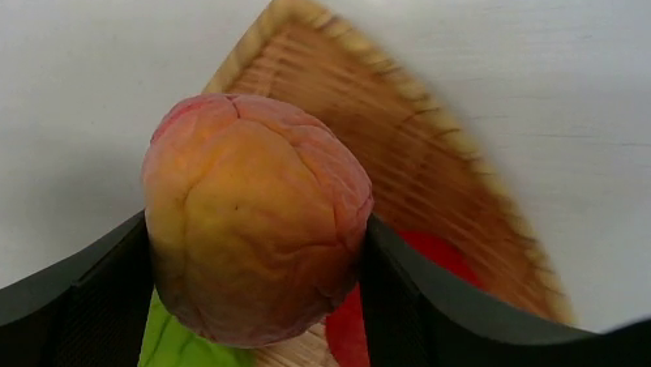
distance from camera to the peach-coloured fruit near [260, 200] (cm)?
about 11.5 cm

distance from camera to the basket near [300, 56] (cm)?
about 21.3 cm

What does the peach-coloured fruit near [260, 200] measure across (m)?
about 0.054 m

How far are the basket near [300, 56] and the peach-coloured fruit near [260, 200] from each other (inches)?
about 4.4 in

